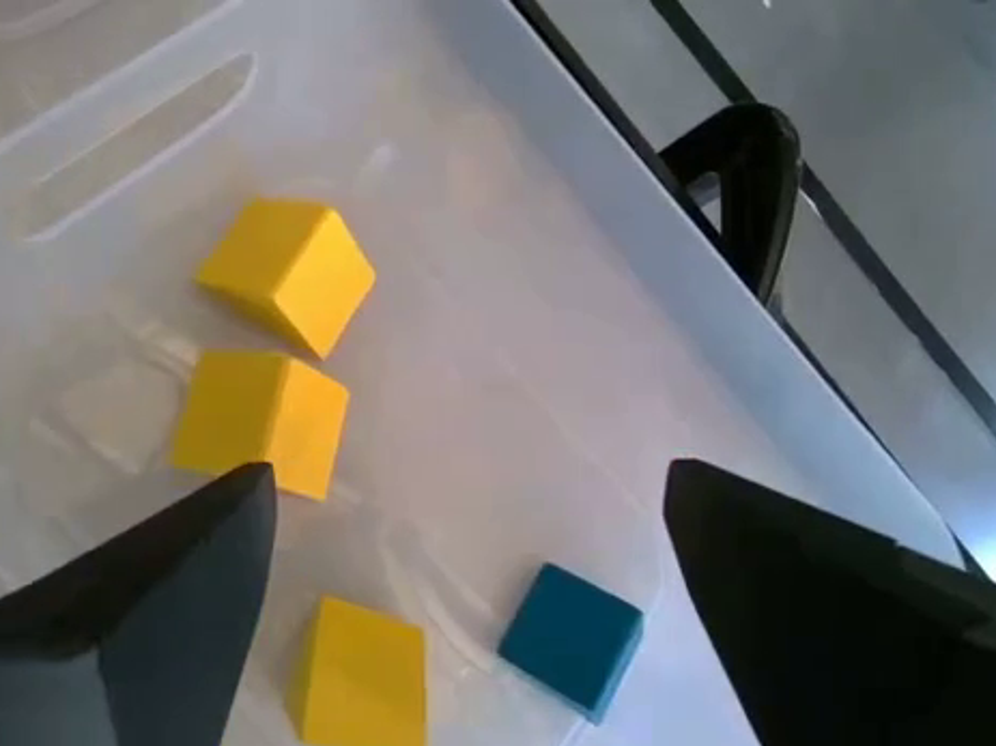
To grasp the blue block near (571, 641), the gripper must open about 3.2 cm.
